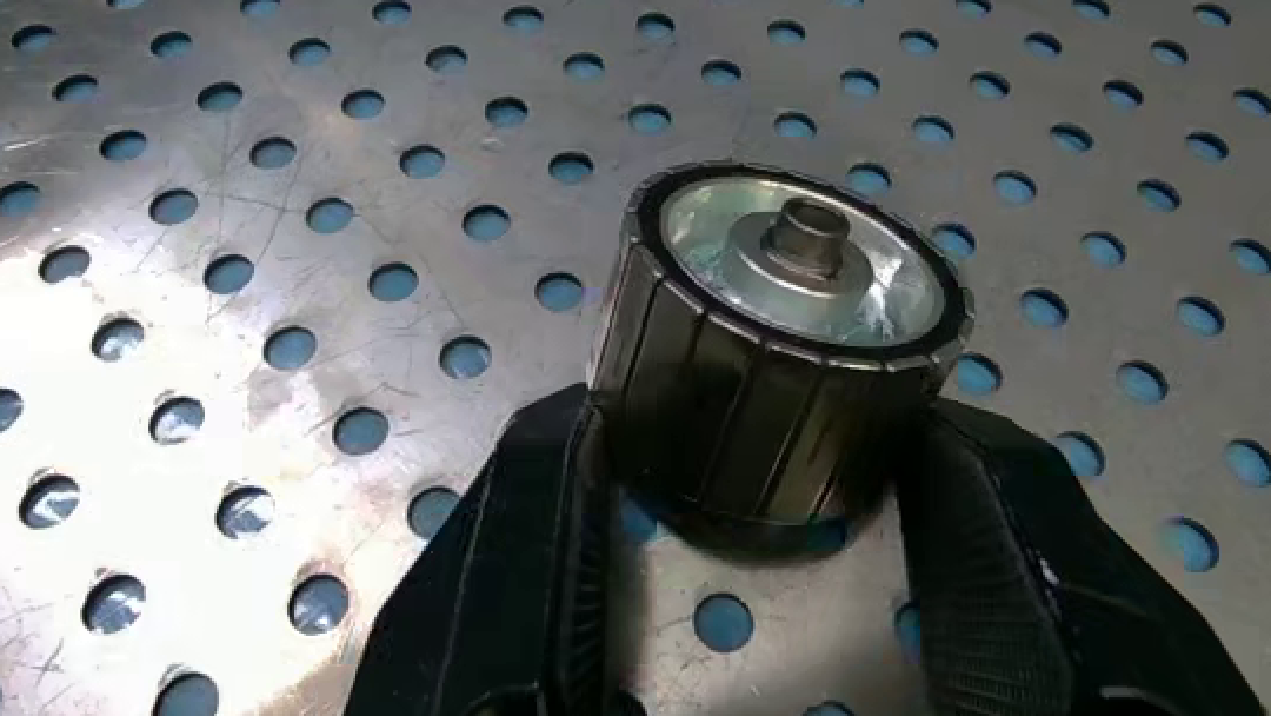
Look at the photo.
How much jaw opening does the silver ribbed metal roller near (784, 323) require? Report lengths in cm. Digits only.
3.1
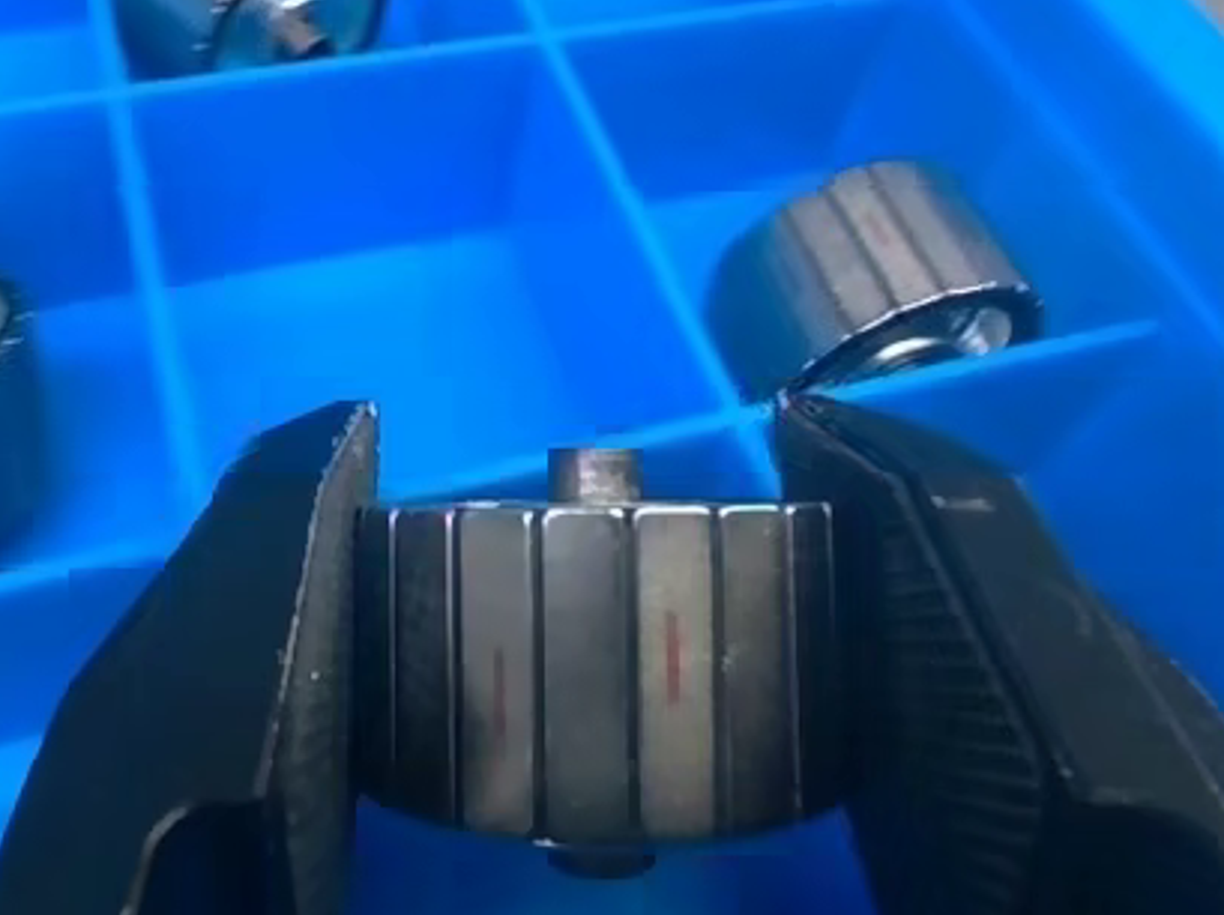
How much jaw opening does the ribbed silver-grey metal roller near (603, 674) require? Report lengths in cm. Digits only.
3.1
